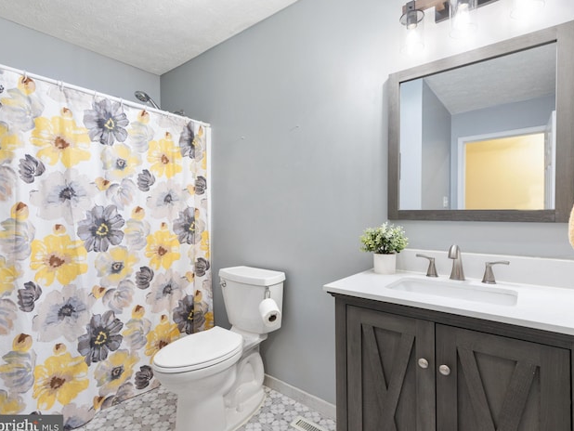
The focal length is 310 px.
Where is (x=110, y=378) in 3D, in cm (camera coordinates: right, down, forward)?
(-107, 99, 186)

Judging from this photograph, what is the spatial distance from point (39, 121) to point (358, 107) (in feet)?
5.47

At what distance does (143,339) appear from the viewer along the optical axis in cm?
203

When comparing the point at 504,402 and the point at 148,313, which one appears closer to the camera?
the point at 504,402

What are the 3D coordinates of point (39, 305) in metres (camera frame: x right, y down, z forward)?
(-1.28, 0.46, 1.59)

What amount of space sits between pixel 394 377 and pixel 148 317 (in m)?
1.64

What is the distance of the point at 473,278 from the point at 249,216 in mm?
1388

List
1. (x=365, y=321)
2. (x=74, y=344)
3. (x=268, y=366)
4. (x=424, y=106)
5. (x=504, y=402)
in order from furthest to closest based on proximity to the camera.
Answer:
(x=268, y=366) > (x=74, y=344) > (x=424, y=106) > (x=365, y=321) > (x=504, y=402)

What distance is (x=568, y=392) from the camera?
775mm

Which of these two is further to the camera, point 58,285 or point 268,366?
point 268,366

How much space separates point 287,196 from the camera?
1935 millimetres

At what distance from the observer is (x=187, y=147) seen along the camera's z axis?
7.49 feet

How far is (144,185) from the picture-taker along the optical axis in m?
2.03

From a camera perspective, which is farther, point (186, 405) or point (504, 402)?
point (186, 405)

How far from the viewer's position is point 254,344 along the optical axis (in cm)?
183

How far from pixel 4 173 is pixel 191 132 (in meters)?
1.13

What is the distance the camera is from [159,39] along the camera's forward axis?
225 centimetres

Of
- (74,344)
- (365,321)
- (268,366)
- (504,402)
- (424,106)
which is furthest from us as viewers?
(268,366)

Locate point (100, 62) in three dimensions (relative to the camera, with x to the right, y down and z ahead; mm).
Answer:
(-1502, -1232, 2469)

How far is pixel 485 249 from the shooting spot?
1.28m

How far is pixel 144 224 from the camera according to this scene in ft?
6.65

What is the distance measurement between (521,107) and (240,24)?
1.75 metres

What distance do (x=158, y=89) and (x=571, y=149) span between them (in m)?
3.00
